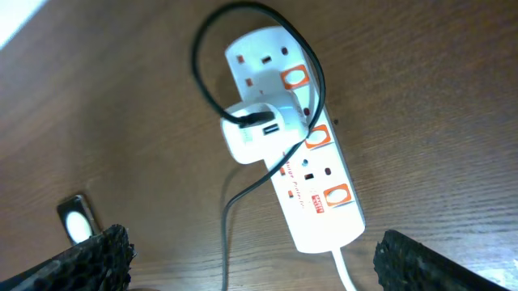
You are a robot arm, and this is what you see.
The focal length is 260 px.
How far ahead, along the approach direction, is the phone @ [82, 227] from the gripper fingers (cm)?
Answer: 23.6 centimetres
Is the target, the phone @ [82, 227], left or right of where the fingers are?
Answer: left
